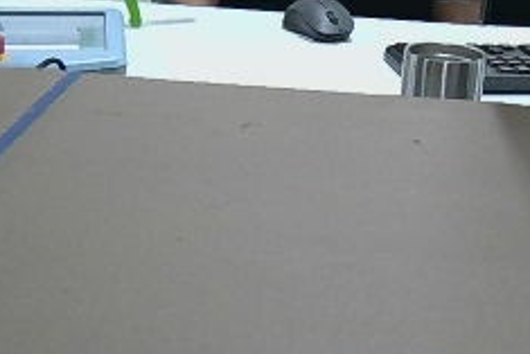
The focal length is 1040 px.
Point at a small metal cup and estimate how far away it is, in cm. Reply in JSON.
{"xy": [438, 71], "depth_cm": 71.0}
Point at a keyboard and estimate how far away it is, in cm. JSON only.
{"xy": [517, 66], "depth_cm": 110.3}
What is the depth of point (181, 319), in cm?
39.9
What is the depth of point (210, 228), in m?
0.479
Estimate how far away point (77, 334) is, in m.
0.384
